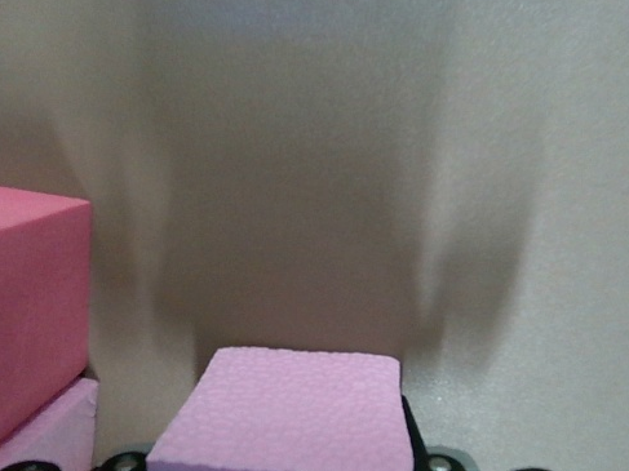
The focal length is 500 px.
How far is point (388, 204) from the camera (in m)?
0.147
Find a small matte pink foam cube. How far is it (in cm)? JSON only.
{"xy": [1, 253], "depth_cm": 12.0}
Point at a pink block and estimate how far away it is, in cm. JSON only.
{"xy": [283, 454], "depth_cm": 10.8}
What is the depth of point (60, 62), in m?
0.147
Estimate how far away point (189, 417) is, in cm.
12.0
